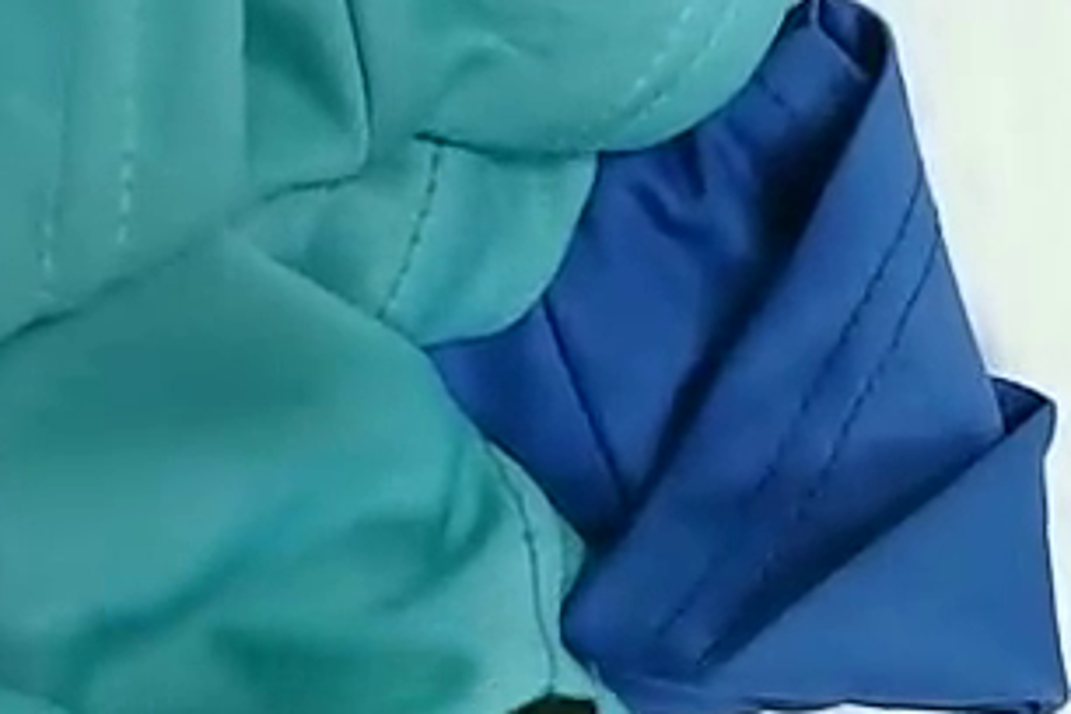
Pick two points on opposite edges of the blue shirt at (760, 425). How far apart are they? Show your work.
Real size ≈ 5.5 cm
Edges: (560, 511), (972, 335)
Apparent size = sqrt((972 - 560)^2 + (511 - 335)^2) = 448 px
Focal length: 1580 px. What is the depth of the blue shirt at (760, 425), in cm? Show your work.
Depth = focal length * real size / apparent size = 1580 * 5.5 / 448 = 19.4 cm
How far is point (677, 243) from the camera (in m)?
0.194
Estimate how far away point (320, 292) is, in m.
0.154
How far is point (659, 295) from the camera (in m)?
0.194
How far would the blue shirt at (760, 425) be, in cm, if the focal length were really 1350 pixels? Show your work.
Depth = focal length * real size / apparent size = 1350 * 5.5 / 448 = 16.6 cm
